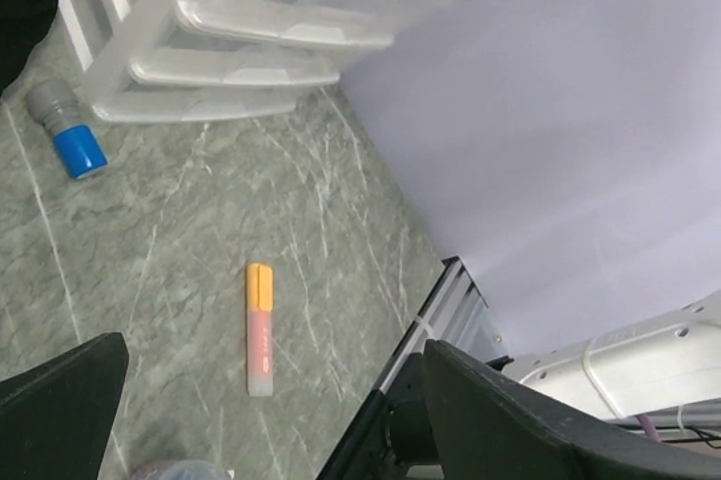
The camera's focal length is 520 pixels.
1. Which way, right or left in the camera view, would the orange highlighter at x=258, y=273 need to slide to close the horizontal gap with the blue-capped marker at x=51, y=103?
left
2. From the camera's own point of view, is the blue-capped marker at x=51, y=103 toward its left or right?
left
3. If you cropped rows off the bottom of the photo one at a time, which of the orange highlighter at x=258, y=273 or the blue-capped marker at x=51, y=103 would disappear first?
the orange highlighter
